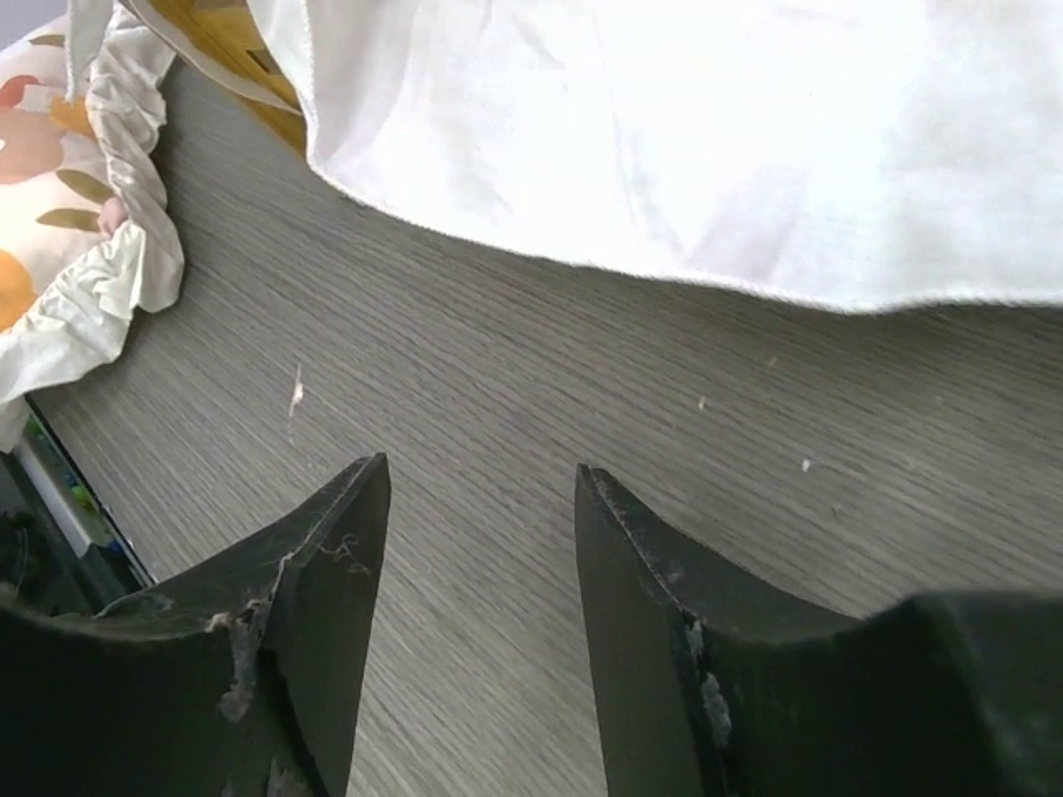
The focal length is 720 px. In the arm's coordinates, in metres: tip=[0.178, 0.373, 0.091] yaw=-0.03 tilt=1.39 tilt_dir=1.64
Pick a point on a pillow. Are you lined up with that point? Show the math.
Pillow: at (45, 231)
Where the gripper would land if lowered vertically: (613, 565)
Offset right in the picture: about -0.249 m
Offset up in the picture: about 0.179 m
Picture right, in the arm's axes = (cos(yaw), sin(yaw)) = (cos(-0.03), sin(-0.03)) = (1.000, -0.030)
Picture up, in the arm's axes = (-sin(yaw), cos(yaw)) = (0.030, 1.000)
Move = offset right * picture right + offset up * picture up = -0.249 * (1.000, -0.030) + 0.179 * (0.030, 1.000) = (-0.244, 0.186) m
Target = tip + move = (0.178, 0.373) + (-0.244, 0.186) = (-0.066, 0.559) m
Distance to move = sqrt((-0.244)^2 + 0.186^2) = 0.307 m
Lined up (within 0.02 m)? 0.307 >= 0.02, so no
